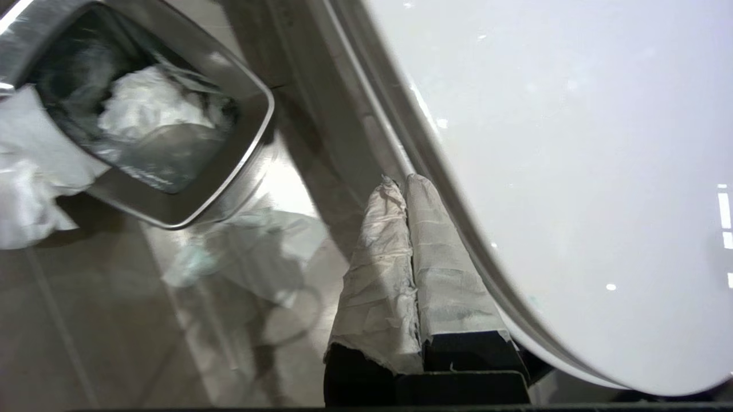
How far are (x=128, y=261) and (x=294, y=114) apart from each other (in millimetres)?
329

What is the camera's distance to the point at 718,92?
0.292m

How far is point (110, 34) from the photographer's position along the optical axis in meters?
0.350

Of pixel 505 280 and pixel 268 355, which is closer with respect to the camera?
pixel 505 280

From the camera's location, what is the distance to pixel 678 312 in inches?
11.27

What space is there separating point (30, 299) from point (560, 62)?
446mm

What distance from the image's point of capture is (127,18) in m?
0.330

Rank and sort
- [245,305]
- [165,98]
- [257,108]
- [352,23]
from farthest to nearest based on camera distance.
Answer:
[245,305]
[165,98]
[257,108]
[352,23]

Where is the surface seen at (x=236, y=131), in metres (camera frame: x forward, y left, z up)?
(0.353, 0.119, 0.074)

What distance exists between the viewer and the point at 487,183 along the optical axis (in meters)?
0.239

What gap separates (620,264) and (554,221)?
0.069 metres

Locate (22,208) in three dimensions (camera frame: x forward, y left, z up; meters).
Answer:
(0.299, 0.273, 0.002)

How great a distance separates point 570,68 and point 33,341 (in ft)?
1.474

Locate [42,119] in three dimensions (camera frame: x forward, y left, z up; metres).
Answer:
(0.282, 0.243, 0.069)

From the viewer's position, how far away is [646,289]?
277mm

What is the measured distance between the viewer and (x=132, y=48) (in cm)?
36.6

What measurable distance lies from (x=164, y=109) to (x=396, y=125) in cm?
32.2

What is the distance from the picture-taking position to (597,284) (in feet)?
0.867

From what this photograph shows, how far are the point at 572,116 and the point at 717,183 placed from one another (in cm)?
15.3

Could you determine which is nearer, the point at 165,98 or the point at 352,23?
the point at 352,23

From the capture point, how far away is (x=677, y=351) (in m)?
0.287

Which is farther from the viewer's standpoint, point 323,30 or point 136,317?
point 136,317

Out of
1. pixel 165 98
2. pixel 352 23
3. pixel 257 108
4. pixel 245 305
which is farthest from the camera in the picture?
pixel 245 305
